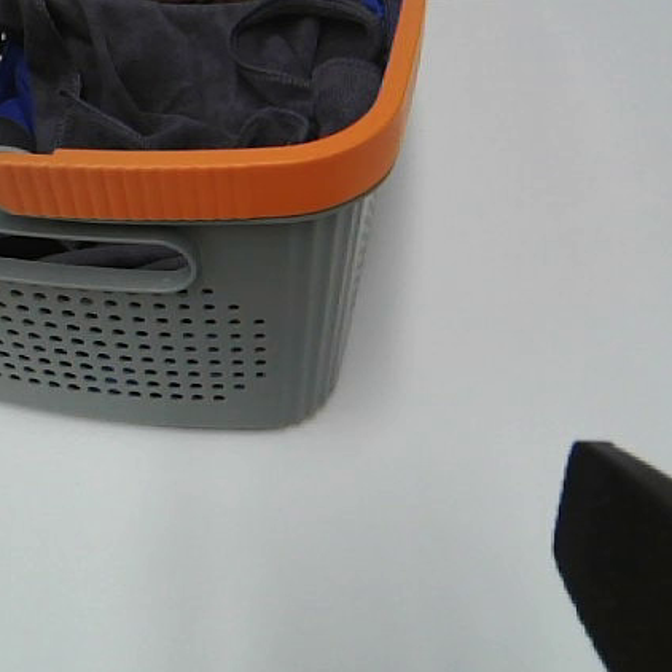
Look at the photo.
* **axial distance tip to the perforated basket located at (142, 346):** 22 centimeters
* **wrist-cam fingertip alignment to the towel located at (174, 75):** left: 4 centimeters, up: 2 centimeters
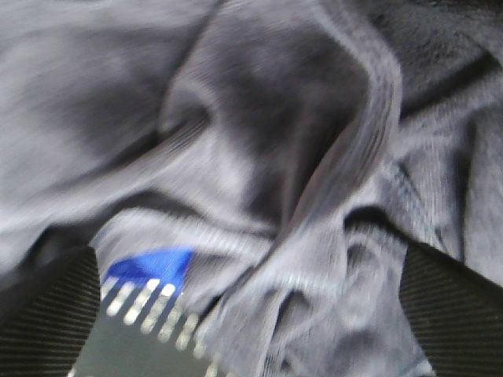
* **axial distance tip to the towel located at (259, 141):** 6 centimeters
